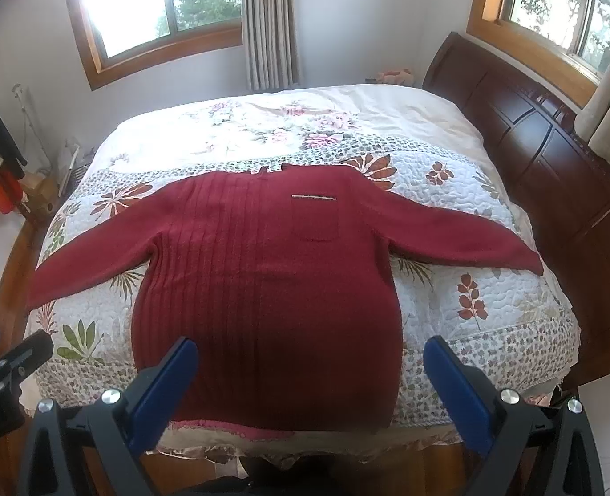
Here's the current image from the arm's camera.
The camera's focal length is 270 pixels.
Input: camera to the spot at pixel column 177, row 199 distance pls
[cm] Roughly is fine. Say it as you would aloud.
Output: fifty-two centimetres
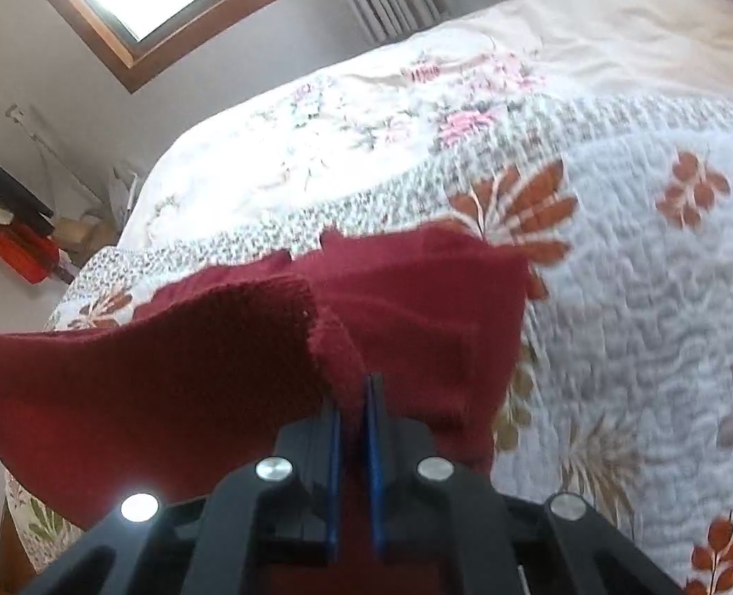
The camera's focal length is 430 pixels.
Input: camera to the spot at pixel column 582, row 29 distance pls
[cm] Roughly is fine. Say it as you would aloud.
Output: sixty-one centimetres
